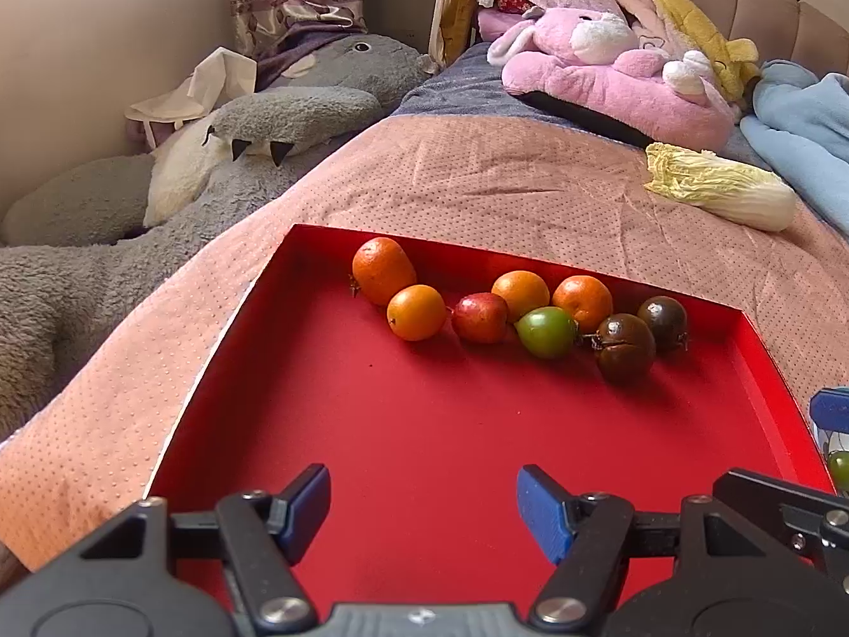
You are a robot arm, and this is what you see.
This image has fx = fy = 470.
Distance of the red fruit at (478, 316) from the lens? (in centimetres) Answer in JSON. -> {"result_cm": 25.8}
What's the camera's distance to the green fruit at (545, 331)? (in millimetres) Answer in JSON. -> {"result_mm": 258}
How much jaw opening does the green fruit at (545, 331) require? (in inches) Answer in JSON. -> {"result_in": 1.3}
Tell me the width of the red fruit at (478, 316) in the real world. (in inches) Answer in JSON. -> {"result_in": 1.2}
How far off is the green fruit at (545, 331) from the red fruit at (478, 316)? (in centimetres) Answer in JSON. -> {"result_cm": 3.9}
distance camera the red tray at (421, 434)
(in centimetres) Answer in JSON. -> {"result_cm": 22.5}
